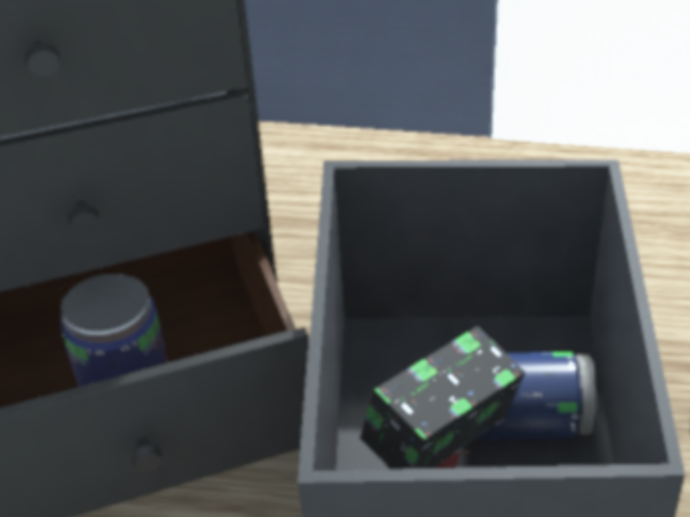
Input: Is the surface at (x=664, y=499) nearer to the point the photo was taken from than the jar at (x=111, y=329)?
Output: Yes
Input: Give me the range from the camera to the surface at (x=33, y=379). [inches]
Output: 51.6
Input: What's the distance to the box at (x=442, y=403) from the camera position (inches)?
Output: 41.6
